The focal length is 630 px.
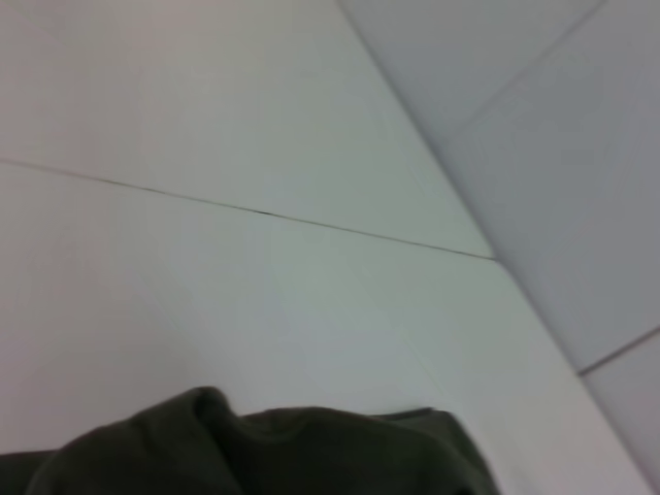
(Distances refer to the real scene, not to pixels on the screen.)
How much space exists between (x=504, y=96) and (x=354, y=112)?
0.240 m

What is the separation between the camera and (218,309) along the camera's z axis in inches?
16.26

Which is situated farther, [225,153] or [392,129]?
[392,129]

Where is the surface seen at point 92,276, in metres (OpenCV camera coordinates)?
(-0.130, 0.014, 0.357)

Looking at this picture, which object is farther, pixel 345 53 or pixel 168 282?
pixel 345 53

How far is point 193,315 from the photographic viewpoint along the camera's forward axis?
39.4 centimetres

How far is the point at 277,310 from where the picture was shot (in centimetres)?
45.7

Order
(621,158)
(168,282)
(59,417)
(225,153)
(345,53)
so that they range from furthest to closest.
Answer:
(345,53)
(621,158)
(225,153)
(168,282)
(59,417)

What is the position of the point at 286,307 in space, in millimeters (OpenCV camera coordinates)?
(-27, 42, 467)

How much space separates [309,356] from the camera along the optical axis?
0.450 meters

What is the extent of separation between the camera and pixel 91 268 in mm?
360

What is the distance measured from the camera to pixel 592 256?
2.716ft

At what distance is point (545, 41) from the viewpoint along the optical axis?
889 millimetres

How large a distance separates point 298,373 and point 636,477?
526 mm

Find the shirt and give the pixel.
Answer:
[277, 454]

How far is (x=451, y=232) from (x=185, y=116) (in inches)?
16.28

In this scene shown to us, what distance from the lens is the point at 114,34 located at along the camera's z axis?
1.765 feet

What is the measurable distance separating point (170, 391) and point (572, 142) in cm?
69.7
